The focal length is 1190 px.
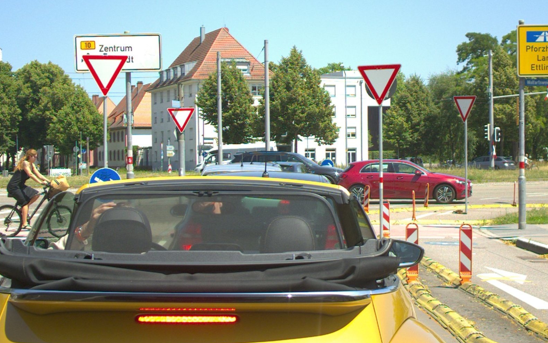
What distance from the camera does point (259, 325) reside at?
3383mm

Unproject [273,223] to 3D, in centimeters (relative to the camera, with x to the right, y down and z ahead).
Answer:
(0, 20, 462)

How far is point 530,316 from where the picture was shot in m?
11.4

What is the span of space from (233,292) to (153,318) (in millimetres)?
318

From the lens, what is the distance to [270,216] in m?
4.64

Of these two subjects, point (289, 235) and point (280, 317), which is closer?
point (280, 317)

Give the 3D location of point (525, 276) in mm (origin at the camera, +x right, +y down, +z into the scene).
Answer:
(3389, 1409, 16095)

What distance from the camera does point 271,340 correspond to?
11.4 feet

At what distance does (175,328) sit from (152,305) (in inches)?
6.2

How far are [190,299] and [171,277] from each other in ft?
0.63

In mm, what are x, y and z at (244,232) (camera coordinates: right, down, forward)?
(-113, 234, 4614)

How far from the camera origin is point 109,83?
21.4 meters

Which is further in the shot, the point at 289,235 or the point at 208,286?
the point at 289,235

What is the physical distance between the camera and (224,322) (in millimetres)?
3284

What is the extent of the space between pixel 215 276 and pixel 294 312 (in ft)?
1.05

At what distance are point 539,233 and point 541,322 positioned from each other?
14.5 metres

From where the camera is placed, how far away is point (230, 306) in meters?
3.61

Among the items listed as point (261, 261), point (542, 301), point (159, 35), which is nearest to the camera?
point (261, 261)

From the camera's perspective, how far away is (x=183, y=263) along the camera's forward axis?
460cm

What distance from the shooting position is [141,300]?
3693 millimetres

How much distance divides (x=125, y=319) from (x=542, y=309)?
9.82 metres

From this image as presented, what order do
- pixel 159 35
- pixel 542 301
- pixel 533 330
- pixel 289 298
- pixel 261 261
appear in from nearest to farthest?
pixel 289 298
pixel 261 261
pixel 533 330
pixel 542 301
pixel 159 35
